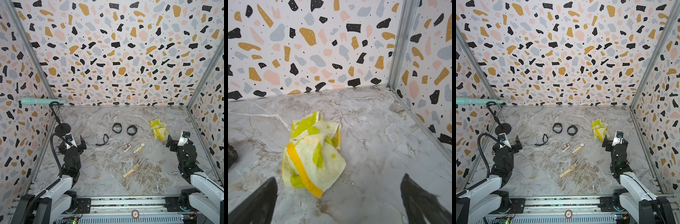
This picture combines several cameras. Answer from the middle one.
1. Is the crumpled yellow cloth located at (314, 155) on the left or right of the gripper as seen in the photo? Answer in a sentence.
To reach the crumpled yellow cloth located at (314, 155), the hand has to go left.
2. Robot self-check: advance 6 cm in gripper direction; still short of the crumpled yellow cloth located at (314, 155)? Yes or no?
yes
